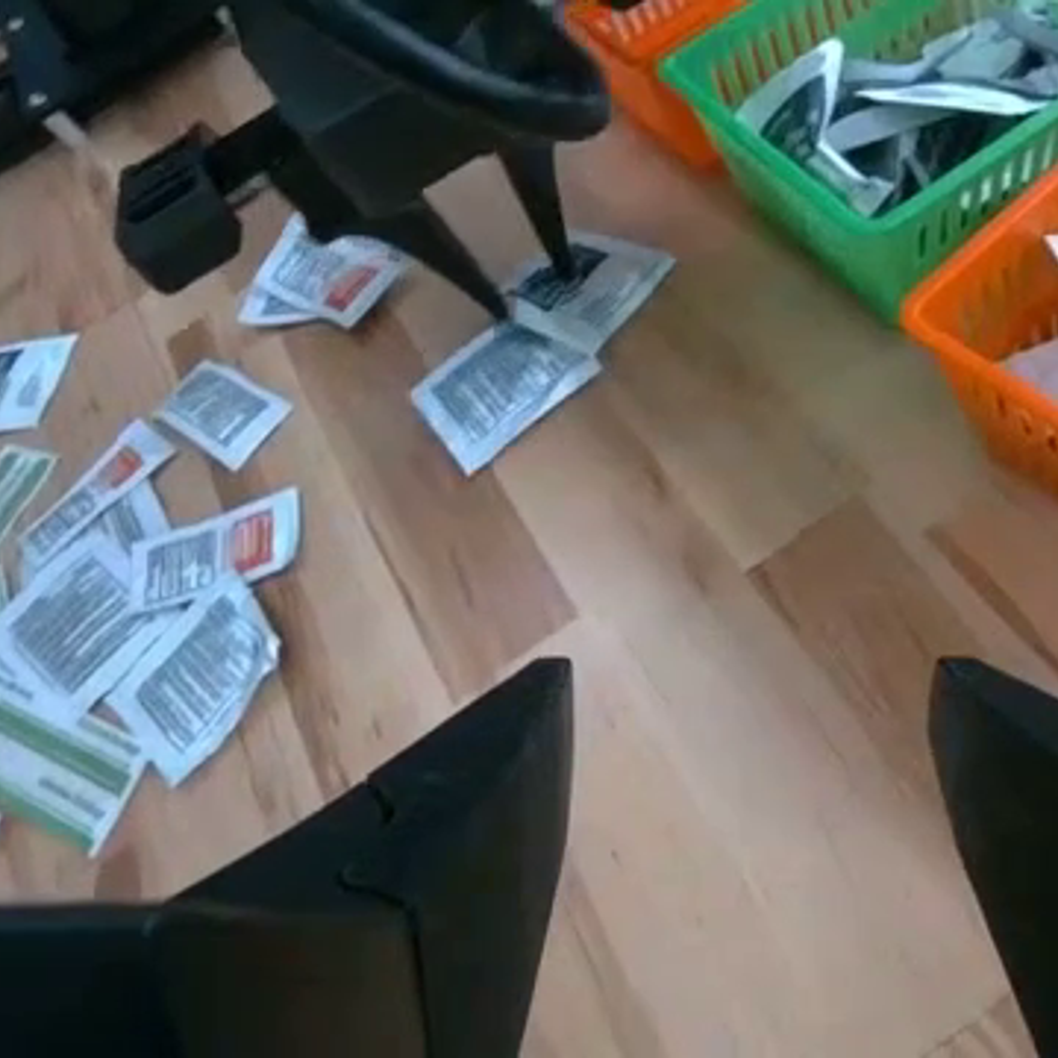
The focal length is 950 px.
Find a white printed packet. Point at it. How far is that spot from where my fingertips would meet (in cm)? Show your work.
Where the fingertips would meet: pixel (766, 689), depth ≈ 10.9 cm
White printed packet: pixel (242, 542), depth ≈ 32.0 cm
Ahead = object depth − fingertip depth = 32.0 − 10.9 = 21.1 cm
Right of the fingertips ≈ -15.6 cm
Down from the fingertips ≈ -1.4 cm
Straight-line distance = √(ahead² + right² + down²) = √(21.1² + (-15.6)² + (-1.4)²) = 26.3 cm
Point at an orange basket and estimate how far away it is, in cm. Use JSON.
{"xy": [988, 307], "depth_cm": 23.4}
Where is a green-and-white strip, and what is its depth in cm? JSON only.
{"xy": [54, 768], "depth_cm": 29.4}
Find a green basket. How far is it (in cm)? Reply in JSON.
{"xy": [889, 248], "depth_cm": 24.0}
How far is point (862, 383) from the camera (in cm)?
28.2
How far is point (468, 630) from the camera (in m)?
0.278
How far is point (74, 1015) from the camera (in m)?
0.036
